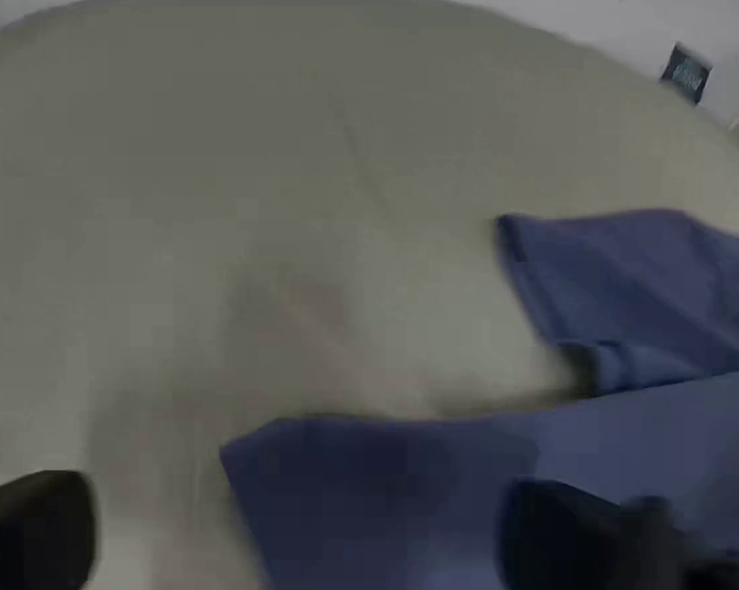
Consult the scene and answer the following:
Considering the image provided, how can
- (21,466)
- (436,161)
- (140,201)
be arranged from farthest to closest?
(436,161) > (140,201) > (21,466)

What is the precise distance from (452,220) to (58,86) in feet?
1.097

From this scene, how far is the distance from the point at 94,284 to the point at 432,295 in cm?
14.0

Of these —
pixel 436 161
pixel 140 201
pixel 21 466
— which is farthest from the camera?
pixel 436 161

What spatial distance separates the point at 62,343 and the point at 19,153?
0.168 metres

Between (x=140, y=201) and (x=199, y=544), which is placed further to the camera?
(x=140, y=201)

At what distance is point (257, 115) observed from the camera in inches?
8.16

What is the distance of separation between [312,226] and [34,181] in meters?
0.170

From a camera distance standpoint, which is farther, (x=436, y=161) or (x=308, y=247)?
(x=436, y=161)

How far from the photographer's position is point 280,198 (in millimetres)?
169

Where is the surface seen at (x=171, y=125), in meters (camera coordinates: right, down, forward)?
(-0.116, -0.105, 0.192)

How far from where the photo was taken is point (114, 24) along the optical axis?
1.035ft

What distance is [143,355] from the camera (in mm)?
116

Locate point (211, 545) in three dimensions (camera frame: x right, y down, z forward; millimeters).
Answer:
(-45, 76, 90)

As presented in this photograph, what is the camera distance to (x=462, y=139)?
230 millimetres

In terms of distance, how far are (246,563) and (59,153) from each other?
0.242 m

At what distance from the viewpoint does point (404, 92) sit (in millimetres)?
256

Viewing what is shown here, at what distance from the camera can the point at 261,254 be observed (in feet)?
0.491

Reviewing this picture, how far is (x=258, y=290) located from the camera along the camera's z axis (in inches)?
5.51

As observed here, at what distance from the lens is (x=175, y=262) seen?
0.140 metres

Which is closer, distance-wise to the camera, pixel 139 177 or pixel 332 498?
pixel 332 498

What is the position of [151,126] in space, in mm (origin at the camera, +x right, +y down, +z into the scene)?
(-129, -106, 189)

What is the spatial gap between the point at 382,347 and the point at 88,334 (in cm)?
11.3
